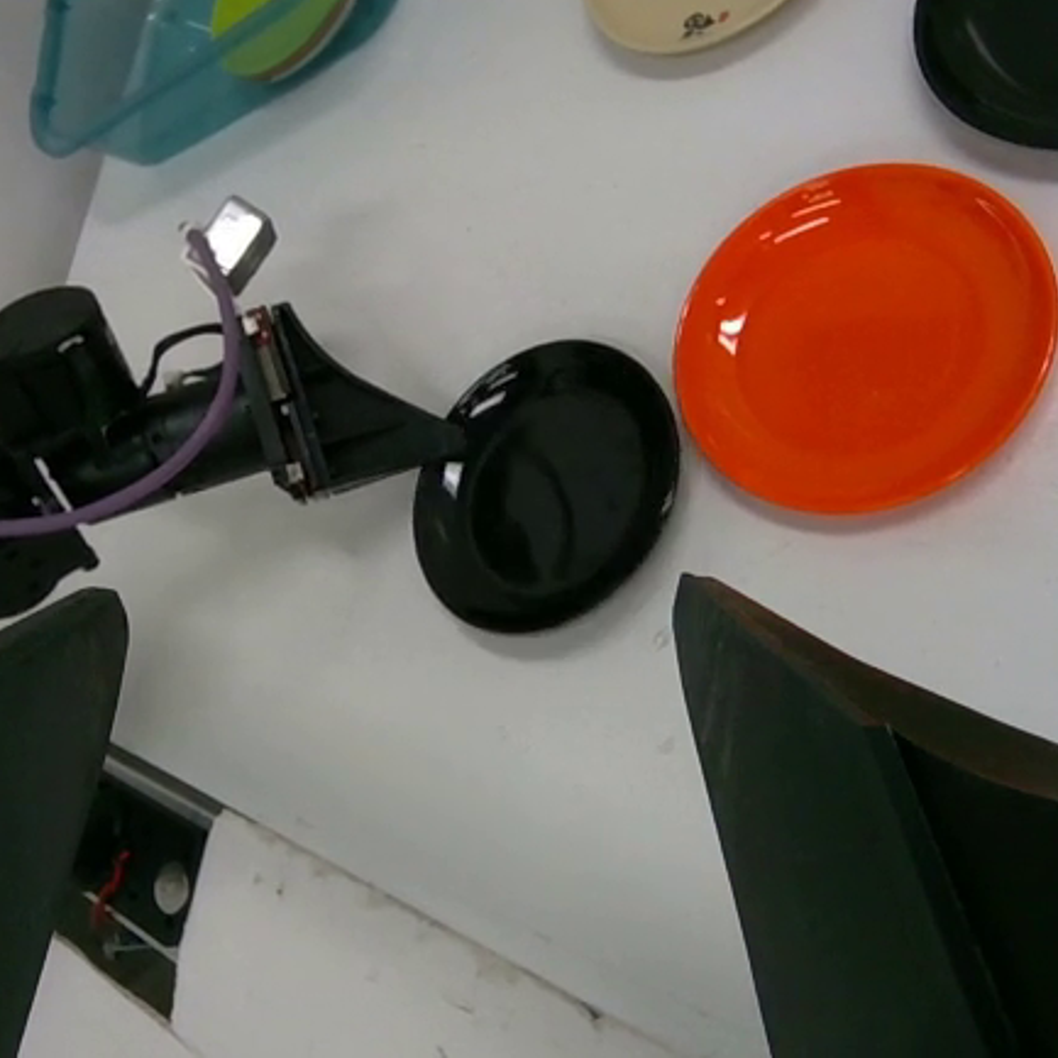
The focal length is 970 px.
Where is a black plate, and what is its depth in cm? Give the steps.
Location: (533, 526)
Edges: (481, 627), (615, 349)
Size in pixels = sqrt((615 - 481)**2 + (627 - 349)**2) = 309 px
Actual size ~ 15.0 cm
Distance = focal length * actual size / size in pixels = 970 * 15.0 / 309 = 47.1 cm
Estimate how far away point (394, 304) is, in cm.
58.6
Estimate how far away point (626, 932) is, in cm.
41.0
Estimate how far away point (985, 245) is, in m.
0.38
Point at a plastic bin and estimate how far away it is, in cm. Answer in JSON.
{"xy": [130, 20], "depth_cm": 85.3}
